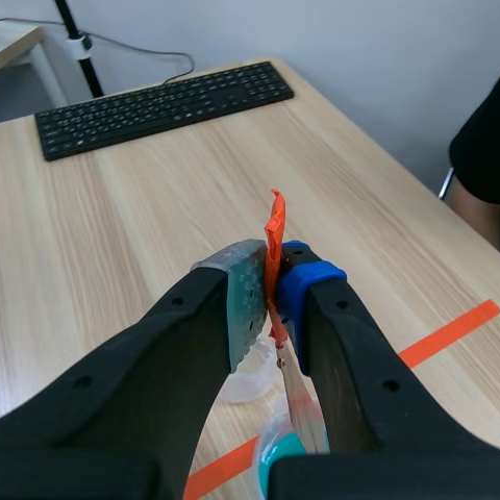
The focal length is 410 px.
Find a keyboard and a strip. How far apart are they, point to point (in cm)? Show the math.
Keyboard: pixel (158, 103), depth ≈ 69.5 cm
Strip: pixel (450, 332), depth ≈ 45.0 cm
Gap in the image plane ≈ 53.8 cm
Depth gap = 69.5 - 45.0 = 24.5 cm
Straight-line distance = √(gap in the image plane² + depth gap²) = √(53.8² + 24.5²) = 59.1 cm
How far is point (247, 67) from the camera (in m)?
0.77
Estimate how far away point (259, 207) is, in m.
0.57
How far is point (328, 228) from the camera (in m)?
0.55
